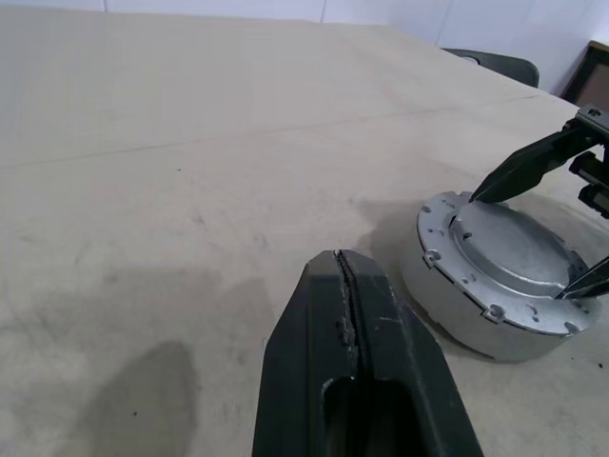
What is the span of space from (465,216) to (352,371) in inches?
6.28

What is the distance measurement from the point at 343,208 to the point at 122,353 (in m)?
0.153

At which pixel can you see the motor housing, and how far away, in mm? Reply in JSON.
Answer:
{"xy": [447, 319], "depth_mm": 171}

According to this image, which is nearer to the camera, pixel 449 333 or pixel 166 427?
pixel 166 427

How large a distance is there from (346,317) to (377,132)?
1.008 feet

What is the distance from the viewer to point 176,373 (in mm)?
139

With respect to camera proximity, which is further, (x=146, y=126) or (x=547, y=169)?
(x=146, y=126)

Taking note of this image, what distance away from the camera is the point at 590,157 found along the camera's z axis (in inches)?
8.45

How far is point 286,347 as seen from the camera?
0.064 m

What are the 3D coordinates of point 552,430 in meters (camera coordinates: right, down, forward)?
(0.103, 0.084, 0.152)

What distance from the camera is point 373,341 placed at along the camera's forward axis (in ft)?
0.202

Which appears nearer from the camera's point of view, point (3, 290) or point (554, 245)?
point (3, 290)

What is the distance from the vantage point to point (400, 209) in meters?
0.257

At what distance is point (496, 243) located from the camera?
7.06 inches

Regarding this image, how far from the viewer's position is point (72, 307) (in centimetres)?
15.3

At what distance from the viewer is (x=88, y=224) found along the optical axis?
0.625 ft

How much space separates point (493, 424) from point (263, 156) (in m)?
0.211

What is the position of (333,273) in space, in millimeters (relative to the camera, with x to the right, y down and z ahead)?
(6, 9, 80)
